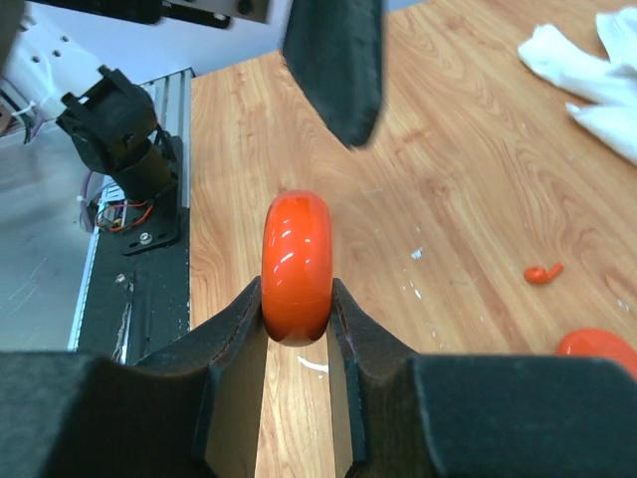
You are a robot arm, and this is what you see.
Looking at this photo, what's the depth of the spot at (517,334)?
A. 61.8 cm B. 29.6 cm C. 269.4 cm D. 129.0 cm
B
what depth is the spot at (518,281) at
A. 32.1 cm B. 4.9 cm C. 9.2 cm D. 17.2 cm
A
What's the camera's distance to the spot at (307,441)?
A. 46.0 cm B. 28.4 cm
B
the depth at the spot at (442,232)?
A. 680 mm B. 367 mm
B
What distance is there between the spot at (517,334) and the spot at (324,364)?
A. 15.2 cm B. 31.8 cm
A
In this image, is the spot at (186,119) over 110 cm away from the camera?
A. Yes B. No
B
